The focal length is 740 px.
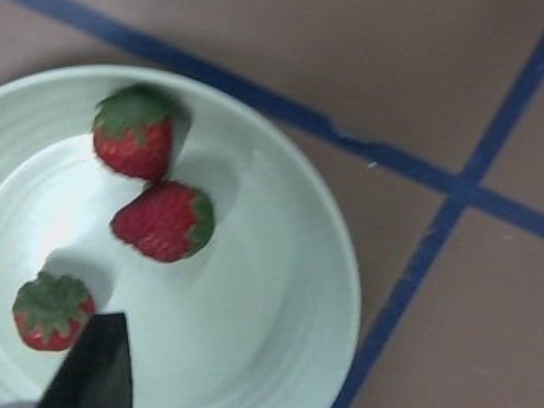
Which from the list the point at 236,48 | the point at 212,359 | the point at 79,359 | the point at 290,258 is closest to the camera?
the point at 79,359

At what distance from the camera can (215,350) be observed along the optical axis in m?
0.334

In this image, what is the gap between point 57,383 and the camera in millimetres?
120

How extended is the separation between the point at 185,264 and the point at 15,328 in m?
0.082

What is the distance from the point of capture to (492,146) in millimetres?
298

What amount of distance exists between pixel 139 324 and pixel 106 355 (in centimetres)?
20.5

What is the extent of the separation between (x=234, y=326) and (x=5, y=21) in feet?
0.518

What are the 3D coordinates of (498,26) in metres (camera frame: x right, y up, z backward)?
(0.088, 0.069, -0.280)

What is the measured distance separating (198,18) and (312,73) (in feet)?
0.162

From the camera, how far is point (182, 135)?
290 mm

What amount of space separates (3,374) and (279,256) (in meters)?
0.136

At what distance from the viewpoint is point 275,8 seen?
28.1 centimetres

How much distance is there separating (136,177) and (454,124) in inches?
5.04

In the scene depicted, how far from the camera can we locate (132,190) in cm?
30.6

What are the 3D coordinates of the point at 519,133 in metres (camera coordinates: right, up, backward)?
(0.100, 0.028, -0.296)

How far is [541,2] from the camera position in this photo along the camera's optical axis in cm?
27.5

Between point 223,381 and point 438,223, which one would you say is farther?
point 223,381

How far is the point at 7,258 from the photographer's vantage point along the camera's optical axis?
0.321 m

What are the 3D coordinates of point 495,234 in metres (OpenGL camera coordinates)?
(0.095, -0.013, -0.313)

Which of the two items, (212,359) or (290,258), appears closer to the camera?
(290,258)

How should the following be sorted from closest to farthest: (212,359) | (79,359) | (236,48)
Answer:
(79,359) → (236,48) → (212,359)

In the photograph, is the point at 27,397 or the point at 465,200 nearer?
the point at 465,200

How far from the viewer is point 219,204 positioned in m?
0.307
